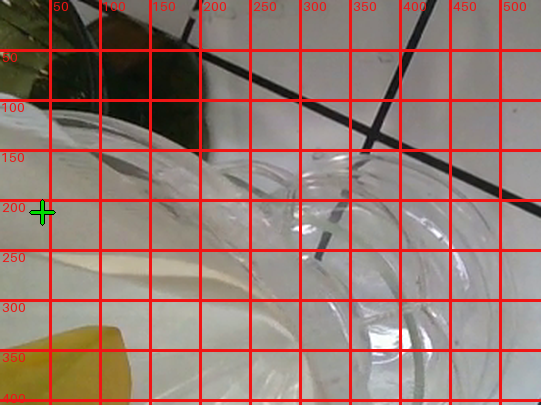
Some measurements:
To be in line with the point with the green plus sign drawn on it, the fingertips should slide 4.4 cm left.
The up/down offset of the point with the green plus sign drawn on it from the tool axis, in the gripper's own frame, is 2.3 cm up.
